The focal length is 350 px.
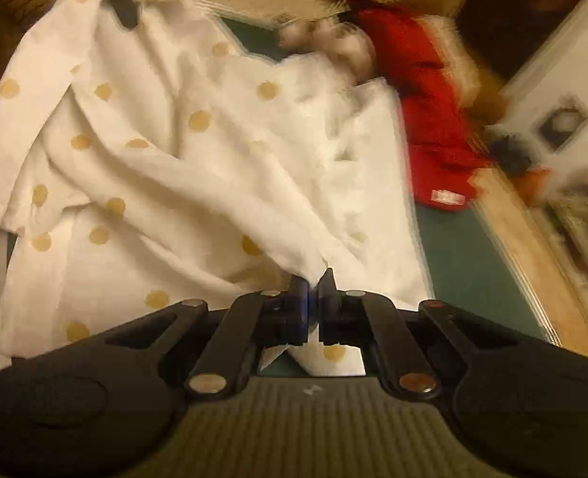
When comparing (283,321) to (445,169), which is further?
(445,169)

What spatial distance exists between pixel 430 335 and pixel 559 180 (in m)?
2.403

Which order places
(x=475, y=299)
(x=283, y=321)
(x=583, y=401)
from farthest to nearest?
1. (x=475, y=299)
2. (x=283, y=321)
3. (x=583, y=401)

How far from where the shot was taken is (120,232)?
0.574 ft

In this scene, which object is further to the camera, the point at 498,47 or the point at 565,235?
the point at 498,47

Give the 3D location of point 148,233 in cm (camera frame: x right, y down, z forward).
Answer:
(-7.4, -0.2, 17.0)

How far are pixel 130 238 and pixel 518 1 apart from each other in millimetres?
3438

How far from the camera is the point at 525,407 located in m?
0.048

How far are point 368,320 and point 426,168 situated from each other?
1.198 feet

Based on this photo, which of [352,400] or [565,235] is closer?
[352,400]

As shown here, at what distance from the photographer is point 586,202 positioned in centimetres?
153.7

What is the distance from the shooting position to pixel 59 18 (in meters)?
0.157

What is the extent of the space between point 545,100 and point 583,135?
1.354 ft

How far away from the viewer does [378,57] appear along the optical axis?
411 millimetres

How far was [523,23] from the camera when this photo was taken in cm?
207.7

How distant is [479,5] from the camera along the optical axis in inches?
96.23

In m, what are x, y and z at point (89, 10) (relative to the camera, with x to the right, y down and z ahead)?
(-0.140, -0.146, 0.171)

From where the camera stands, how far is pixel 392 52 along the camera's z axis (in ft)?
1.273

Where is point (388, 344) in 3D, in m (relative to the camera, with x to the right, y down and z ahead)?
(0.020, 0.023, 0.073)

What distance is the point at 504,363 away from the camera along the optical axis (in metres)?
0.061

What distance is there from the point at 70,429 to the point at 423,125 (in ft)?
1.456

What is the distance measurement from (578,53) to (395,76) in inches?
98.95

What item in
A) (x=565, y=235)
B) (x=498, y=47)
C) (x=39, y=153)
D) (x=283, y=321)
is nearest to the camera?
(x=283, y=321)
